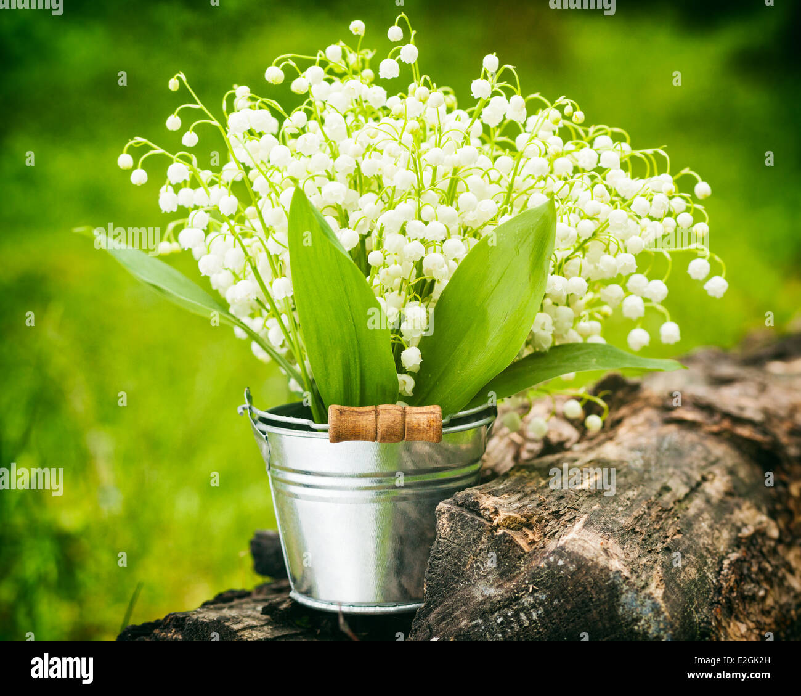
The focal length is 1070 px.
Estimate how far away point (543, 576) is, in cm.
38.6
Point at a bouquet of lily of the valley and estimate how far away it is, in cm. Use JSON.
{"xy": [419, 231], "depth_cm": 38.6}
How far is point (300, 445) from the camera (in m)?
0.413
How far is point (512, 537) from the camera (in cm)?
40.0
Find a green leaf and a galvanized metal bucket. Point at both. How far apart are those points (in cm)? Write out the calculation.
Green leaf: at (178, 290), depth: about 44.0 cm
Galvanized metal bucket: at (362, 505), depth: about 41.0 cm
Gap across the image: about 11.4 cm
Depth gap = 44.0 - 41.0 = 3.0 cm
Straight-line distance = sqrt(gap across the image^2 + depth gap^2) = sqrt(11.4^2 + 3.0^2) = 11.8 cm
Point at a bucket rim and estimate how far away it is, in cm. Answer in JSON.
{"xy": [321, 428], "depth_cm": 40.8}
